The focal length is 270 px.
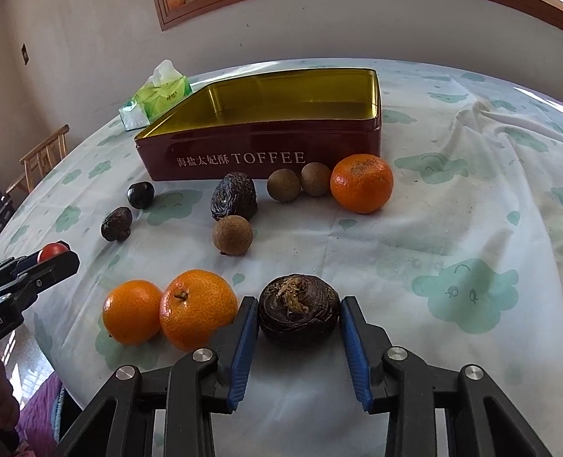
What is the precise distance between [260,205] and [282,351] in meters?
0.109

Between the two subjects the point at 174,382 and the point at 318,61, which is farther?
the point at 318,61

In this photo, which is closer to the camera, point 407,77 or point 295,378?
point 295,378

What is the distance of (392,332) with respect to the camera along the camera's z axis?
0.111m

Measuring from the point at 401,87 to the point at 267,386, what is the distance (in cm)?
43.3

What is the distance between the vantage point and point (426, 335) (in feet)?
0.344

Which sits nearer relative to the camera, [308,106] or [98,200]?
[98,200]

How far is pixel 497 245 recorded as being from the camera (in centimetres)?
12.4

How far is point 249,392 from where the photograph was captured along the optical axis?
0.103 meters

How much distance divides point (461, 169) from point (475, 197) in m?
0.037

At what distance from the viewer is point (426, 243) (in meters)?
0.141

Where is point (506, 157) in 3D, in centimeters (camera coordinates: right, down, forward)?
(21.1, -7.1, 17.7)

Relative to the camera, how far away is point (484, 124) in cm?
23.2

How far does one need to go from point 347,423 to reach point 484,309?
90 millimetres

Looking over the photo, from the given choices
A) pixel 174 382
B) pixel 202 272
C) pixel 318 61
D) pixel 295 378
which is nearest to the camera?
pixel 174 382

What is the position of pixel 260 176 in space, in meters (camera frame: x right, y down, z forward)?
(-0.018, -0.043, 0.217)

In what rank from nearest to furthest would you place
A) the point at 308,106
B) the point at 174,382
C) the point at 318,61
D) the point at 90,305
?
the point at 174,382 < the point at 90,305 < the point at 308,106 < the point at 318,61

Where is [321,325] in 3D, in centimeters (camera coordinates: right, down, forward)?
(1.6, 4.0, 10.4)

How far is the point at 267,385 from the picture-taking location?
0.104 metres

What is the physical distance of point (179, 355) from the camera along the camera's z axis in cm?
12.2

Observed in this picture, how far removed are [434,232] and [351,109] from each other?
0.213 metres

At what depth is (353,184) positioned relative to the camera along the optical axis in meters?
0.155

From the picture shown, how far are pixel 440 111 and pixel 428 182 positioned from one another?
0.178 m
